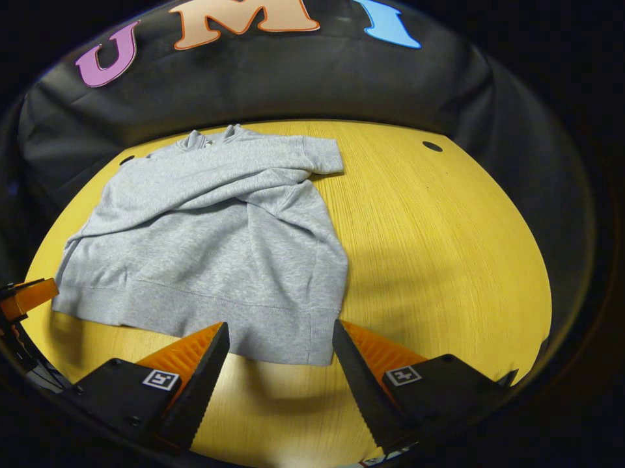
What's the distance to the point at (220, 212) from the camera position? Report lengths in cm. Looks like 24.1 centimeters.
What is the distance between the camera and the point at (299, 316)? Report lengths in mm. That's 168 millimeters.
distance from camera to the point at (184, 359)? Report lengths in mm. It's about 77 millimeters away.
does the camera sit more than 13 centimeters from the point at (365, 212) yes
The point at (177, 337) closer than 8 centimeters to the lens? no
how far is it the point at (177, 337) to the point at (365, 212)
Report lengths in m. My estimate is 0.265 meters.
